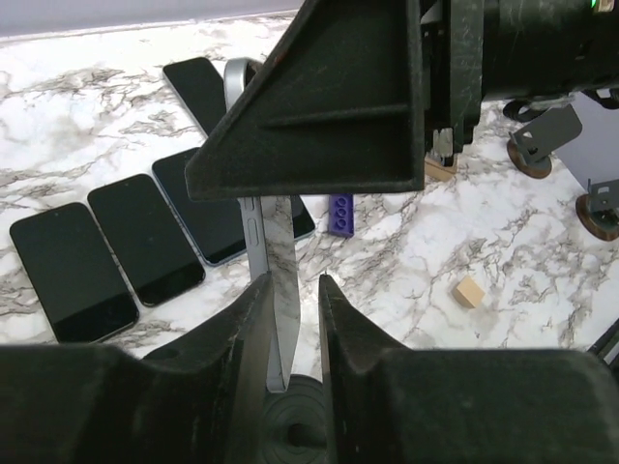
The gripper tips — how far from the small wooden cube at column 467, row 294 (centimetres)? 40.6 centimetres.
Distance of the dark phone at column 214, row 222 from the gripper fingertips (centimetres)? 30.7 centimetres.
